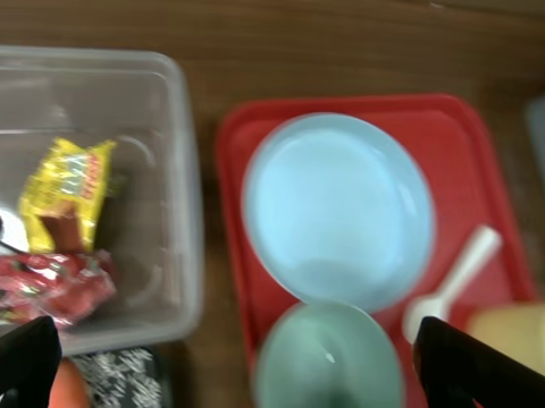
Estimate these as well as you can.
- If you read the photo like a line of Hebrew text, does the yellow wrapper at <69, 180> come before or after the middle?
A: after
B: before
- A
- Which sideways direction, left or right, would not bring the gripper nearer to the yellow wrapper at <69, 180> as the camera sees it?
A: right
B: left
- A
